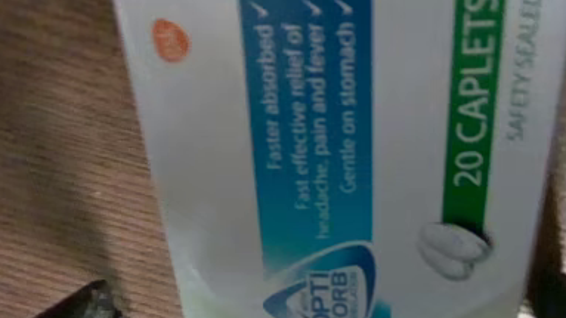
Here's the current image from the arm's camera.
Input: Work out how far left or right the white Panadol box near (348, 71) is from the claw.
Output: right 0.5 cm
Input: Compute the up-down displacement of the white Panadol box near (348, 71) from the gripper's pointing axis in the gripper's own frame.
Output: up 5.5 cm
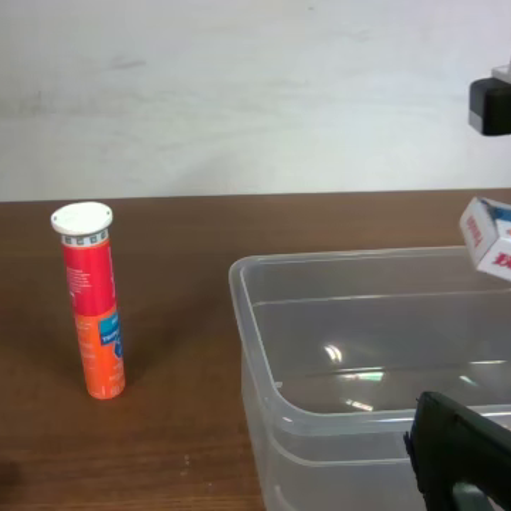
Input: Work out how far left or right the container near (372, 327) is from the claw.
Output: right 12.7 cm
